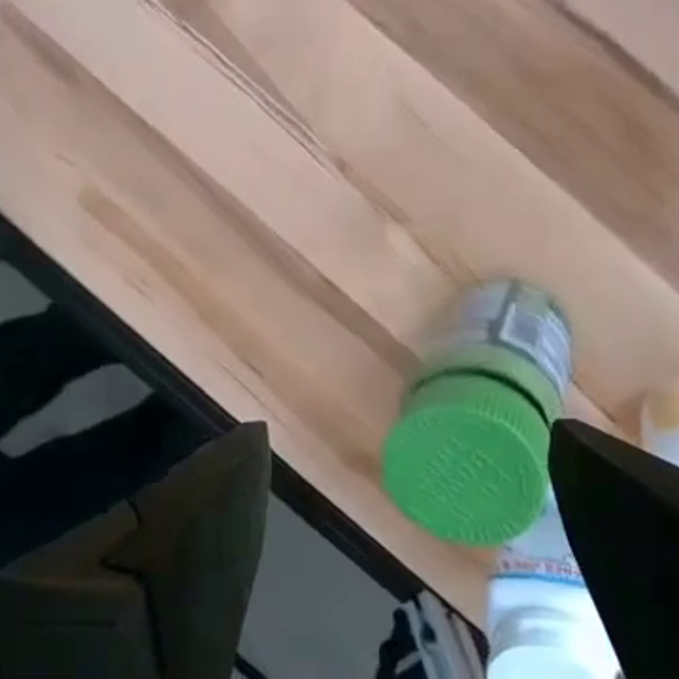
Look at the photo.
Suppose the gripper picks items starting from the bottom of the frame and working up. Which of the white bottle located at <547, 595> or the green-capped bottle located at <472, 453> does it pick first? the white bottle
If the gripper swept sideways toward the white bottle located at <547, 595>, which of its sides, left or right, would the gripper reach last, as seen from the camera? right
